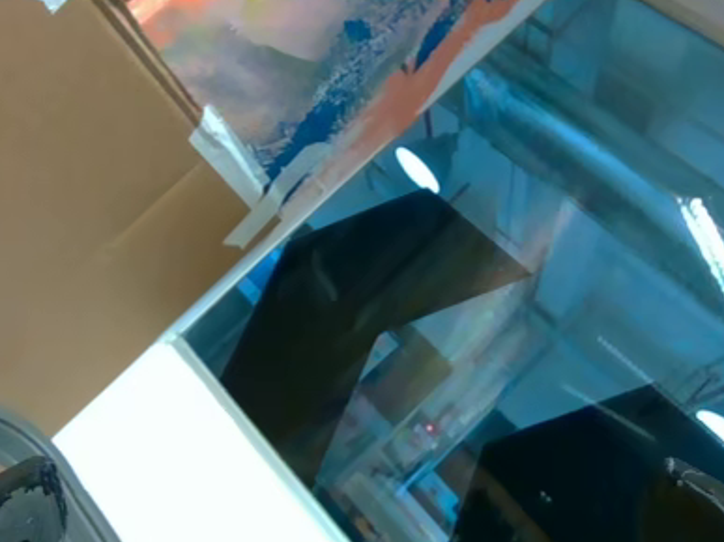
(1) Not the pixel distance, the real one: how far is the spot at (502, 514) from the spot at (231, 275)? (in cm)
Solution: 50.0 centimetres.
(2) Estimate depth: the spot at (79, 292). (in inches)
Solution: 27.4 inches.
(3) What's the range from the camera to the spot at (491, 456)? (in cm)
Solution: 80.3 centimetres.
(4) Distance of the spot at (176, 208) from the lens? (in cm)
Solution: 72.0 centimetres.
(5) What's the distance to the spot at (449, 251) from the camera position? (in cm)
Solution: 93.9 centimetres.
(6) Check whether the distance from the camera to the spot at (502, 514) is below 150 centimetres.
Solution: Yes.
